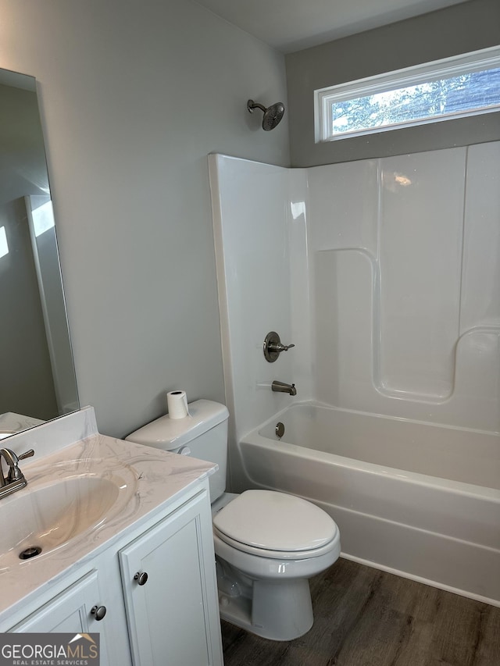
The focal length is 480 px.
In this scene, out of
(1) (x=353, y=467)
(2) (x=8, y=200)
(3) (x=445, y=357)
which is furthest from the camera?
(3) (x=445, y=357)

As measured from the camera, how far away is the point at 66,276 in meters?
1.60

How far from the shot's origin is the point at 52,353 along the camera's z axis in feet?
5.21

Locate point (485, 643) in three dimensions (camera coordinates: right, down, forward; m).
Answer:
(0.88, 1.16, 1.78)

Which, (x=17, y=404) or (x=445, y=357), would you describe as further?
(x=445, y=357)

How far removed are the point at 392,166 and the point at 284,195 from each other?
60 cm

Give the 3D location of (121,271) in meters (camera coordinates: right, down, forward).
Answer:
(-0.49, -0.23, 1.80)

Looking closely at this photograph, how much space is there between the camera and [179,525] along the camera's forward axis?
1.32 metres

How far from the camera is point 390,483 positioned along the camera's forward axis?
2.06 meters

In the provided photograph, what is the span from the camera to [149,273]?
1.93m

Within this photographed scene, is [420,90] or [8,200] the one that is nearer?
[8,200]

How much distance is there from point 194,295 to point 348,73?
1541 millimetres

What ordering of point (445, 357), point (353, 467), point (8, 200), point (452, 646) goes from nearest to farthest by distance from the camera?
point (8, 200), point (452, 646), point (353, 467), point (445, 357)

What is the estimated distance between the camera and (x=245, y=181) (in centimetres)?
239

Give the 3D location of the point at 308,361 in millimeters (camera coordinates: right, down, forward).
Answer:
(367, 182, 3006)

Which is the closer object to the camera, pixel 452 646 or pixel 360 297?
pixel 452 646

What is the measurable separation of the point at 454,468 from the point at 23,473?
2153 mm

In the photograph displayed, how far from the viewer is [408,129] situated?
8.20 feet

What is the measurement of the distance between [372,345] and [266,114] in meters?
1.39

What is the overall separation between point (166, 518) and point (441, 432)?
1.87 meters

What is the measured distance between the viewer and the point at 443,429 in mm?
2639

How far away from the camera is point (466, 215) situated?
242 cm

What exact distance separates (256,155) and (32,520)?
201 centimetres
